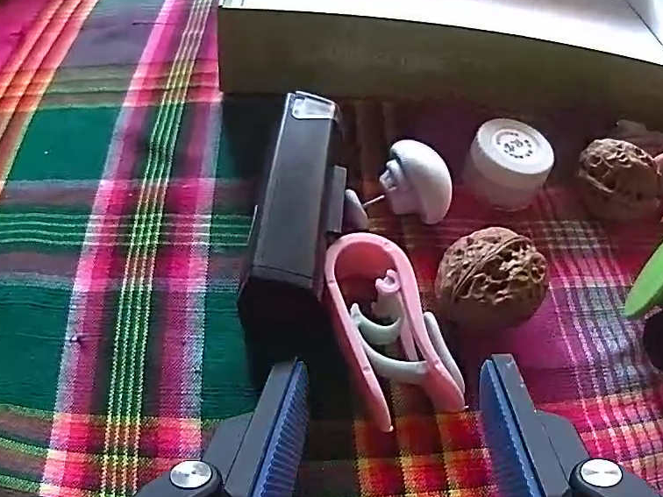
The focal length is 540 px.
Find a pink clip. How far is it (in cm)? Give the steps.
Position in the image: (361, 256)
Edges: (342, 349), (427, 312)
Apparent size = √((427 - 342)² + (349 - 312)²) = 93 px
Physical size ≈ 2.2 cm
Distance = focal length × physical size / apparent size = 540 × 2.2 / 93 = 12.8 cm
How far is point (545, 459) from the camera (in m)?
0.080
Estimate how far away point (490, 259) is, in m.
0.132
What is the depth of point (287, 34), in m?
0.170
